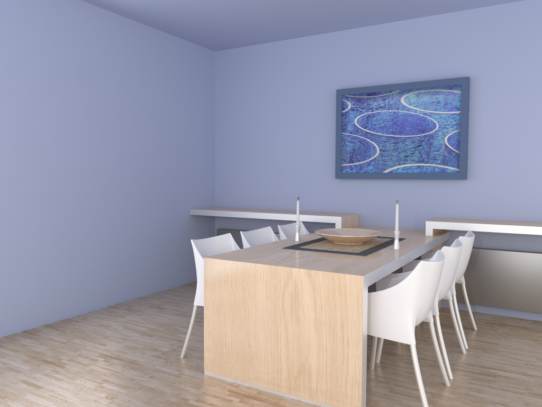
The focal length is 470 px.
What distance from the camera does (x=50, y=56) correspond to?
3773 mm

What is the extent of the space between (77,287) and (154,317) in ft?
2.38

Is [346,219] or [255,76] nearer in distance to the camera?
[346,219]

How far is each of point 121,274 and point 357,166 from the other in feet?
8.27

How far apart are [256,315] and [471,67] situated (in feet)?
9.94

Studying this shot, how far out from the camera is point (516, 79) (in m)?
4.00

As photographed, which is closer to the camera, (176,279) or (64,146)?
(64,146)

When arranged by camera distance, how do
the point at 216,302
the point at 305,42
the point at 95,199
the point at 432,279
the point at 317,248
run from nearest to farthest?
the point at 432,279 → the point at 216,302 → the point at 317,248 → the point at 95,199 → the point at 305,42

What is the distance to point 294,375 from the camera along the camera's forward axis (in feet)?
8.34

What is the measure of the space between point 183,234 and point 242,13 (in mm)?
2387

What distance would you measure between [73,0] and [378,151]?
302 cm

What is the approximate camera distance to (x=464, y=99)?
13.6ft

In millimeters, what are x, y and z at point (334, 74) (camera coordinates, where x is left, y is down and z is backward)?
(-657, -1322, -4835)

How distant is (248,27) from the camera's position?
184 inches

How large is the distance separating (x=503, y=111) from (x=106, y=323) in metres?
3.80

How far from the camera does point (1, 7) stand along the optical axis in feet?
11.2

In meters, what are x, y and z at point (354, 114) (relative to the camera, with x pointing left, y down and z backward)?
(-0.83, -0.89, -4.67)

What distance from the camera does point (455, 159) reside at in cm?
421

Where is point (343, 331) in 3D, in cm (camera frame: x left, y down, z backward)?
(-37, 65, -238)

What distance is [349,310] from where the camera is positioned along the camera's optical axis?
7.75 ft

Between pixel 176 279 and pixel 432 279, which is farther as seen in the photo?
pixel 176 279

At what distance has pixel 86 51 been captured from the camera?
406 centimetres

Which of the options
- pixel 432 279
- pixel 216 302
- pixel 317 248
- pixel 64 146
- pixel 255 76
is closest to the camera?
pixel 432 279
